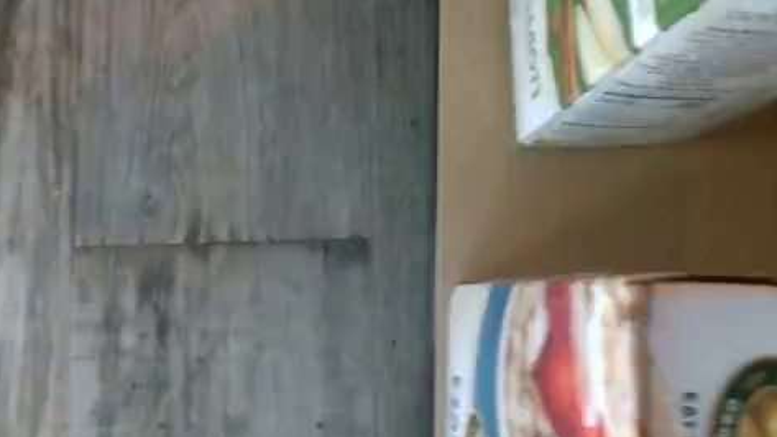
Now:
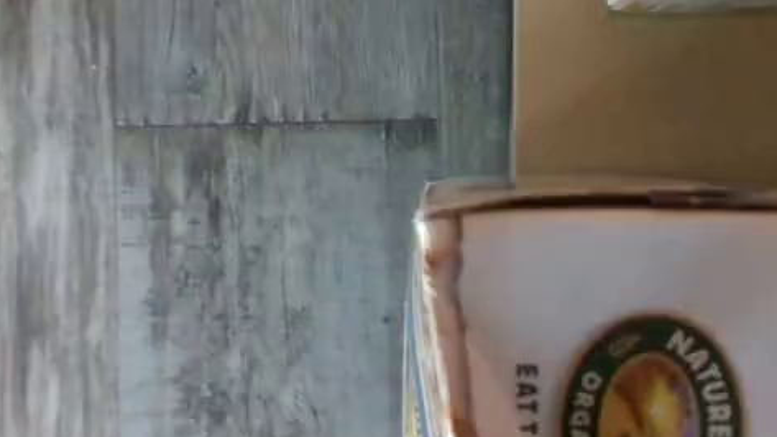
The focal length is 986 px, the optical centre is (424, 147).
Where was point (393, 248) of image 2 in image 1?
[327, 357]
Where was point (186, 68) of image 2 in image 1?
[142, 194]
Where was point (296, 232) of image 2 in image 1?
[239, 343]
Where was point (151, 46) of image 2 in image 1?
[111, 174]
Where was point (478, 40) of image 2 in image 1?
[408, 170]
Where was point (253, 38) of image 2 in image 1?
[205, 167]
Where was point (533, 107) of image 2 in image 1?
[455, 229]
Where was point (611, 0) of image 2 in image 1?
[520, 136]
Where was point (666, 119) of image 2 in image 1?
[568, 240]
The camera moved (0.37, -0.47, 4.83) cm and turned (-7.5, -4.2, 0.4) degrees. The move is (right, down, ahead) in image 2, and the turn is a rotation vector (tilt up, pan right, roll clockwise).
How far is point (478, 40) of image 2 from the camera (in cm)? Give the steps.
Match in image 1: (408, 170)
Lens distortion: small
Corrected for the turn = (408, 170) rotated by (7.5, 4.2, -0.4) degrees = (480, 40)
Shift in x = 480 − 478 = 2 px, too small to triangulate
Depth ≈ 40.1 cm
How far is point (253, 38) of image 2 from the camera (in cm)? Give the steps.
Match in image 1: (205, 167)
Lens distortion: small
Corrected for the turn = (205, 167) rotated by (7.5, 4.2, -0.4) degrees = (279, 39)
Shift in x = 279 − 253 = 26 px
Pixels from centre = 279 − 424 = -145 px
Depth = (focal length × move right − pixels from centre × move ahead) ÷ shift = (986 × 0.37 − (-145) × 4.83) ÷ 26 = (364.82 − (-700.35)) ÷ 26 = 1065.17 ÷ 26 = 41.0 cm
